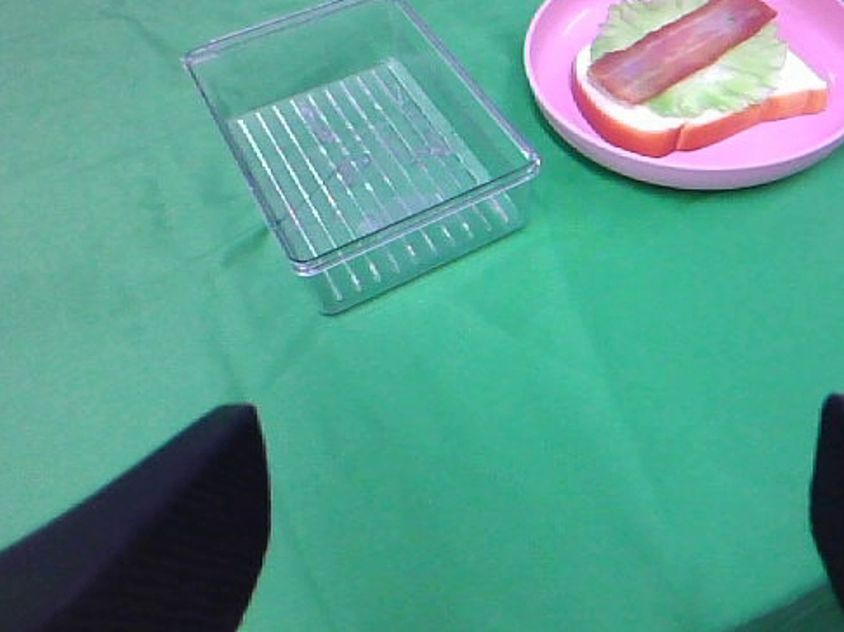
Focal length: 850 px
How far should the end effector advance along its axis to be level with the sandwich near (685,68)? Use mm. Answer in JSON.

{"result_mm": 405}

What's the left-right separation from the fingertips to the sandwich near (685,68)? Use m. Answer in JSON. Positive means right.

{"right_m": 0.09}

